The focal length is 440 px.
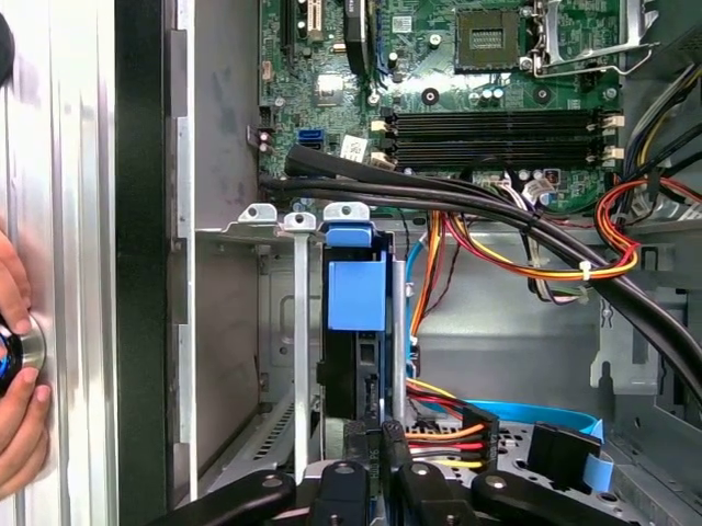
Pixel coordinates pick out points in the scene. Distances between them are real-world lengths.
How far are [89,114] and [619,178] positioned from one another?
38.9cm

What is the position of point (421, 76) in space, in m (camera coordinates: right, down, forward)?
(0.049, -0.132, 0.297)

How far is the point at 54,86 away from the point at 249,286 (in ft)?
0.761

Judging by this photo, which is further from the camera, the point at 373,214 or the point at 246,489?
the point at 373,214

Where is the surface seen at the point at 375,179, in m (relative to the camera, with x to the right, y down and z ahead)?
(0.013, -0.048, 0.233)

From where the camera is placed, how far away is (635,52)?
266 millimetres

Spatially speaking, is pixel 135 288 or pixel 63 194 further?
pixel 63 194

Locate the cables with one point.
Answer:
[442,437]

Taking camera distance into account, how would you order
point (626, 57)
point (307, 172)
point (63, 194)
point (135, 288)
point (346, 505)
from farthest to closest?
point (63, 194) > point (626, 57) > point (307, 172) > point (135, 288) > point (346, 505)

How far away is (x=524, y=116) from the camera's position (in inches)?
11.36

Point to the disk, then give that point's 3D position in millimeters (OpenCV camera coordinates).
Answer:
(355, 317), at (2, 19, 163)

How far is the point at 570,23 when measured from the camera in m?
0.287

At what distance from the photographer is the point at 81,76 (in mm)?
338

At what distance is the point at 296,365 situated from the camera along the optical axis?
0.556ft

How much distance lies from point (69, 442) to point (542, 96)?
43.9 cm

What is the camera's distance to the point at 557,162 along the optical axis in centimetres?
28.5

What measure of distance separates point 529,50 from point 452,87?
0.055 m

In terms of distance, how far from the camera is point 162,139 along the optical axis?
15.3 cm

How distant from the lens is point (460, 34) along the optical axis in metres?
0.293
